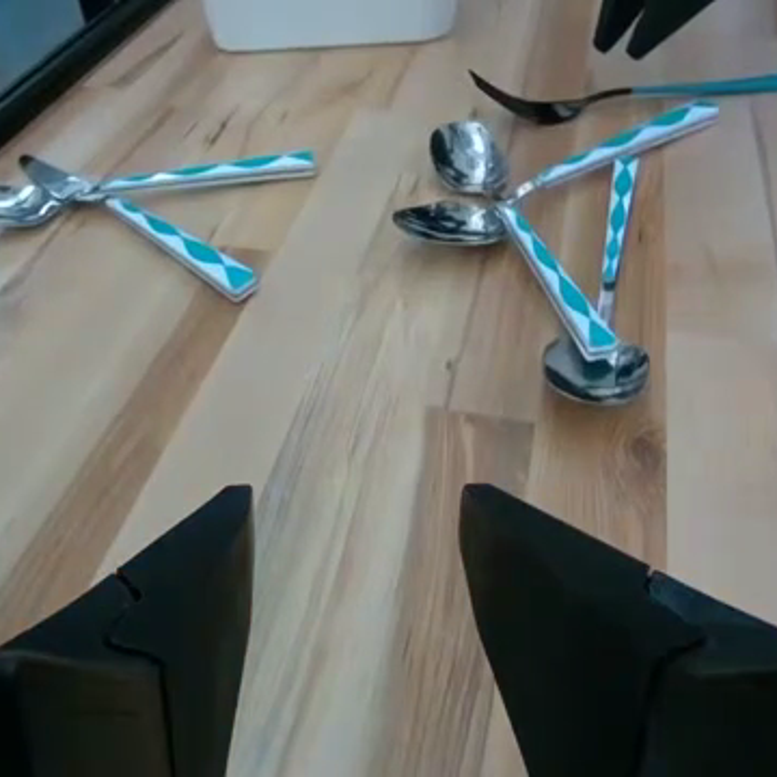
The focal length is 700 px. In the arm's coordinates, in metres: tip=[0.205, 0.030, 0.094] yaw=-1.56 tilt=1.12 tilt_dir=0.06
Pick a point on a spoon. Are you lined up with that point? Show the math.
Spoon: pixel (605, 380)
Where the gripper would land if it went straight down: (376, 743)
Offset right in the image ≈ 0.088 m
Offset up in the image ≈ 0.109 m
Image right, in the arm's axes = (cos(yaw), sin(yaw)) = (cos(-1.56), sin(-1.56)) = (0.011, -1.000)
Image up, in the arm's axes = (-sin(yaw), cos(yaw)) = (1.000, 0.011)
Move = offset right · image right + offset up · image up = 0.088 · (0.011, -1.000) + 0.109 · (1.000, 0.011) = (0.110, -0.087) m
Goal = tip + move = (0.205, 0.030) + (0.110, -0.087) = (0.315, -0.057) m
Length of the move = √(0.110² + (-0.087)²) = 0.140 m
Lined up (within 0.02 m)? 0.140 ≥ 0.02, so no
